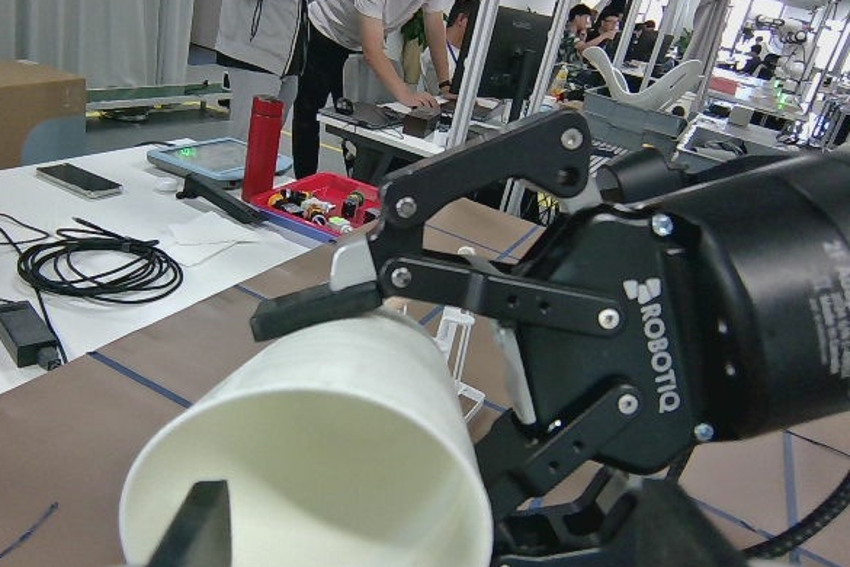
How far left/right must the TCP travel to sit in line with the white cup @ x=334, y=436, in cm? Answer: 2.7 cm left
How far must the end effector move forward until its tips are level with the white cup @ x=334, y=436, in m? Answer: Approx. 0.020 m
